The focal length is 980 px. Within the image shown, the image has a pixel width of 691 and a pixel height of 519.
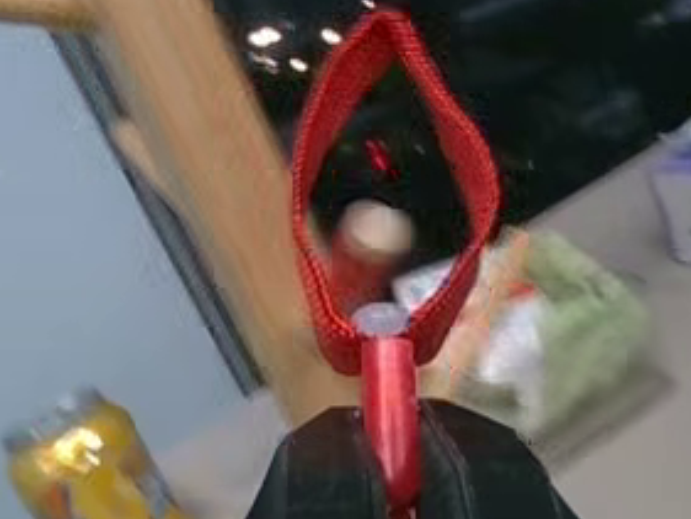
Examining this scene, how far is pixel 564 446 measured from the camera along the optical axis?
44.1 cm

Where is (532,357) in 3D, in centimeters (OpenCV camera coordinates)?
(8.2, 4.4, 43.4)

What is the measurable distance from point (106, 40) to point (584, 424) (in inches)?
12.83

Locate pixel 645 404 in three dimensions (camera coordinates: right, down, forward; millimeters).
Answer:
(139, 68, 455)

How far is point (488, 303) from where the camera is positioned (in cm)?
45.0

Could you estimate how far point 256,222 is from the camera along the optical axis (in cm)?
18.5

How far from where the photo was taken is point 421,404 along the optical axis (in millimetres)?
98

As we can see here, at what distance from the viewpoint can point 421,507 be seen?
80 mm

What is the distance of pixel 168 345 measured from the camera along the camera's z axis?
32.92 inches

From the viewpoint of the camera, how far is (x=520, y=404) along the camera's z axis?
436 millimetres

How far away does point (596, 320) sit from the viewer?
1.474 feet

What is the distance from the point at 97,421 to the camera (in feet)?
1.428

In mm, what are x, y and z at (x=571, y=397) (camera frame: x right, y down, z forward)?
(102, 63, 441)

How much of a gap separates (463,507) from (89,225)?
78.8cm
